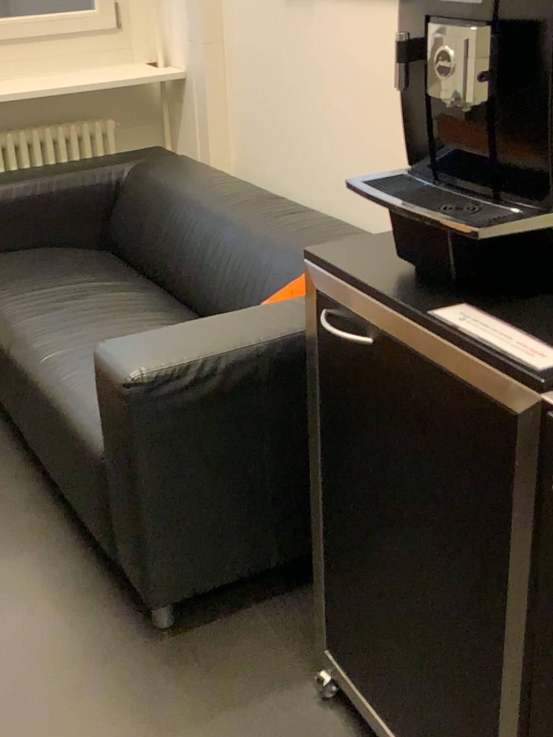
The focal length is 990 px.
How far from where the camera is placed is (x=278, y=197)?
292 cm

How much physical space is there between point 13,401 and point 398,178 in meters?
1.55

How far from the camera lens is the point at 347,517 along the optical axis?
5.48 feet

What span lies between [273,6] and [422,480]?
1.79 metres

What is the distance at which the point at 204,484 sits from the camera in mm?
1954

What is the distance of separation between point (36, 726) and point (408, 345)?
1097 mm

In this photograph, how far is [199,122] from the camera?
3.42 m

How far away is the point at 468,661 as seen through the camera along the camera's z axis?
1412 millimetres

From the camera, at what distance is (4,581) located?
2.29 meters

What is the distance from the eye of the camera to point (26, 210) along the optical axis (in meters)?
3.20

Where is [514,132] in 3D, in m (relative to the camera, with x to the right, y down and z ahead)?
(0.30, -0.30, 1.28)

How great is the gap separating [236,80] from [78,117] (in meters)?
0.69

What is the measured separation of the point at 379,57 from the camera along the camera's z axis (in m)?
2.31

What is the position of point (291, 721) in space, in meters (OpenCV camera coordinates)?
(0.03, 0.66, 1.88)

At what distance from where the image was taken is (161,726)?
188 centimetres

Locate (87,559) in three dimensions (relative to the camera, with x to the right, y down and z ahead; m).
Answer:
(-0.45, 0.46, 2.36)
